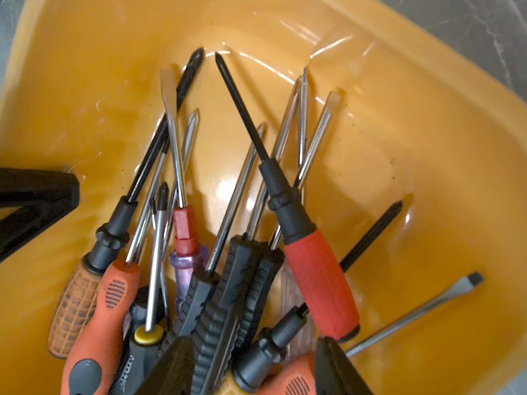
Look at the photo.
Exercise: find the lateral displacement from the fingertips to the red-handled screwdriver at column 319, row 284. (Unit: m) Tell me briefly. 0.031 m right, approximately.
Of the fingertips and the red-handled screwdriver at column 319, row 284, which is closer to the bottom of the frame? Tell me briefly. The fingertips are nearer the bottom of the frame than the red-handled screwdriver at column 319, row 284.
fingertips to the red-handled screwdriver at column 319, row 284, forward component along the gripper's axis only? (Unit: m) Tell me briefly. 0.027 m from the fingertips.
